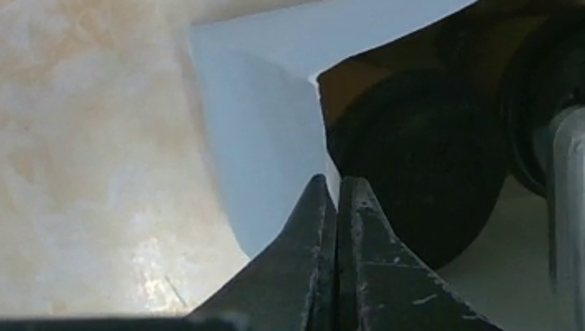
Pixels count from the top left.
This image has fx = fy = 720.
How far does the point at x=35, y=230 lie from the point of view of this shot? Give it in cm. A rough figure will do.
37cm
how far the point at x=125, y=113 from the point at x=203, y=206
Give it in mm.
64mm
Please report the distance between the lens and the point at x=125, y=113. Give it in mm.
378mm
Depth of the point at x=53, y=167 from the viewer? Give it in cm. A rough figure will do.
37cm
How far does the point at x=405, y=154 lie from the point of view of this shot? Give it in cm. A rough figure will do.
29cm
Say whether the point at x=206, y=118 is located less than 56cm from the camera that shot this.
yes
